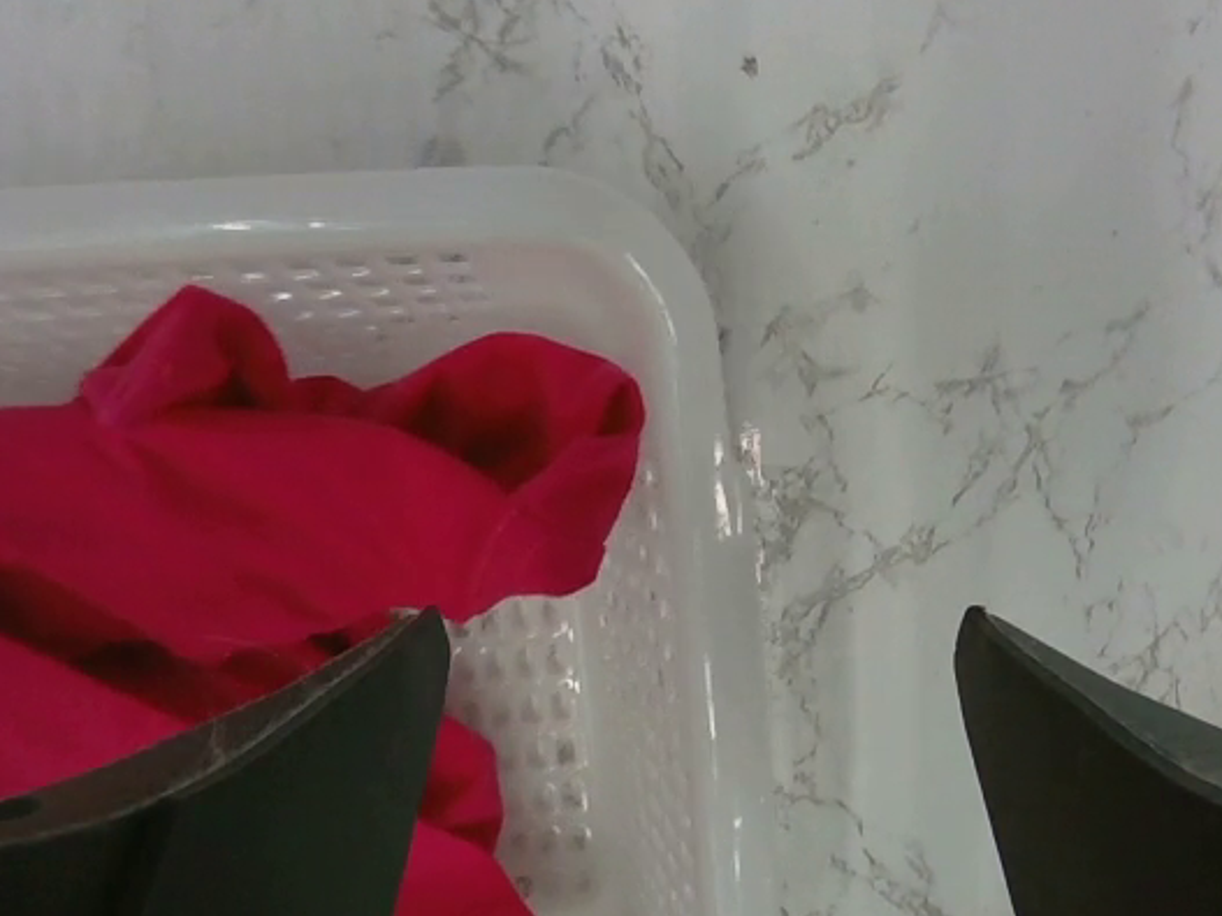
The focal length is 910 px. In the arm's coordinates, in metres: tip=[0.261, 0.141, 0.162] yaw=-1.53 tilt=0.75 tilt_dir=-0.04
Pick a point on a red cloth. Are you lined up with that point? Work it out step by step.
Red cloth: at (195, 529)
Going straight down, the gripper lands at: (685, 581)
Error right in the picture ~ -0.112 m
Error up in the picture ~ 0.010 m
Picture right, in the arm's axes = (cos(yaw), sin(yaw)) = (cos(-1.53), sin(-1.53)) = (0.041, -0.999)
Picture up, in the arm's axes = (-sin(yaw), cos(yaw)) = (0.999, 0.041)
Move = error right * picture right + error up * picture up = -0.112 * (0.041, -0.999) + 0.010 * (0.999, 0.041) = (0.005, 0.112) m
New position = tip + move = (0.261, 0.141) + (0.005, 0.112) = (0.266, 0.253) m
Length of the move = sqrt(0.005**2 + 0.112**2) = 0.112 m
Lined up (within 0.02 m)? 0.112 >= 0.02, so no
